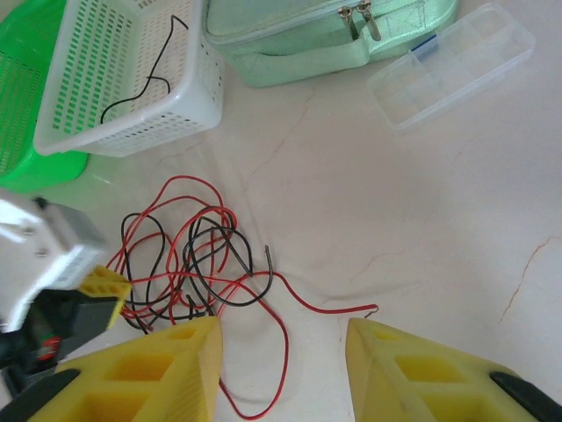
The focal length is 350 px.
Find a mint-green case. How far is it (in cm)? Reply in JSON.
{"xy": [276, 41], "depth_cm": 33.7}
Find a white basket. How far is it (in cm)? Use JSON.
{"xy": [111, 40], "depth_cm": 54.9}
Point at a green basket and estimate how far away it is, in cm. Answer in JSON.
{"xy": [30, 30], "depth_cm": 66.6}
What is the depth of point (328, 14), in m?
0.30
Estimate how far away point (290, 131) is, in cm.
38.7
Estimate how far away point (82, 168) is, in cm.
54.9
